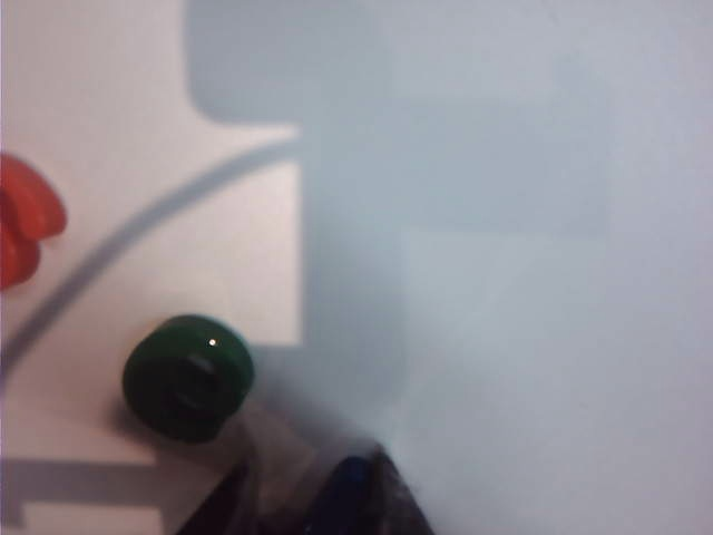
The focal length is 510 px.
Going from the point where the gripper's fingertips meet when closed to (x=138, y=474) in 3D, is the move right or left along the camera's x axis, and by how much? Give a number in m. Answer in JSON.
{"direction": "left", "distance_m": 0.039}

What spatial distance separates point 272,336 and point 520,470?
5.7 cm

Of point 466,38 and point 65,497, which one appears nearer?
point 466,38

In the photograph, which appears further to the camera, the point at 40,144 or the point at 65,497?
the point at 65,497

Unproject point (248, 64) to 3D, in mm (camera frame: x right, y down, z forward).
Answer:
(-19, -33, 83)

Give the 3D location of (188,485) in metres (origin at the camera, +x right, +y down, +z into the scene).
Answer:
(-0.037, 0.047, 0.108)

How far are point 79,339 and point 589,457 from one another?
0.103m

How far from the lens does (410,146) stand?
8.6cm

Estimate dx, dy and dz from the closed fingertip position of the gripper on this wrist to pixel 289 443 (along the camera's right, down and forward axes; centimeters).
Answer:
(-0.6, -0.1, 0.8)

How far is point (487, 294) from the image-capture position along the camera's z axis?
0.093m

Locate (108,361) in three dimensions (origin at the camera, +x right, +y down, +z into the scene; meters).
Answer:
(-0.050, 0.019, 0.100)

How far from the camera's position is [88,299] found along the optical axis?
3.81 inches

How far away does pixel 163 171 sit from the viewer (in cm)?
8.9

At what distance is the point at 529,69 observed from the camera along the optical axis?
0.081m

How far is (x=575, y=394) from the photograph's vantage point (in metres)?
0.097

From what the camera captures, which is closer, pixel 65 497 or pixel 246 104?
pixel 246 104

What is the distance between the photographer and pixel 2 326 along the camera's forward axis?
0.326ft

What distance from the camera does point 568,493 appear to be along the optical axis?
0.341ft

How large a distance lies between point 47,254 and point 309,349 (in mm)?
52

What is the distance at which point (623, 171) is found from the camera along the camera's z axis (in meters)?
0.085

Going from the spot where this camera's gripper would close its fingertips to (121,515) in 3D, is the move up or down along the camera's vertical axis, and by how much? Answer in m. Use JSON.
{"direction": "down", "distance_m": 0.017}

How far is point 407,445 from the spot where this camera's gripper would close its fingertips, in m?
0.019

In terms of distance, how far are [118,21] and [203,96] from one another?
0.017 meters

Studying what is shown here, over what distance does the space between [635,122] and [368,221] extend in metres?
0.046

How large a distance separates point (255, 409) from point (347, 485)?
0.023 metres
